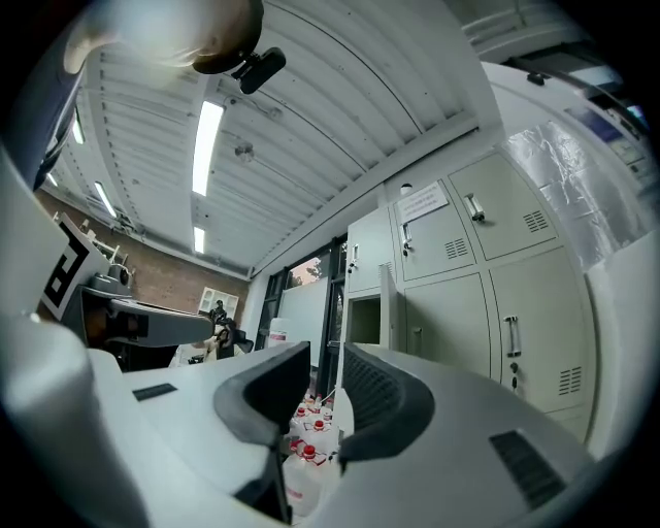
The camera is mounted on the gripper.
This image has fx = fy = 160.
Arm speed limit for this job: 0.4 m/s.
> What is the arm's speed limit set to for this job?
The arm's speed limit is set to 0.4 m/s.
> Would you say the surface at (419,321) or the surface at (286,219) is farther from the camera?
surface at (286,219)
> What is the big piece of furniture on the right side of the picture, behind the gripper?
It is a pale grey metal locker cabinet with several doors.
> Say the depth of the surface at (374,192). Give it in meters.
1.56
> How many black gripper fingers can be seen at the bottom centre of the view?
There are two black gripper fingers.
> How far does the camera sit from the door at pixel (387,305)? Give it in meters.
0.34
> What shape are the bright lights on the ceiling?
They are long, narrow rectangles.
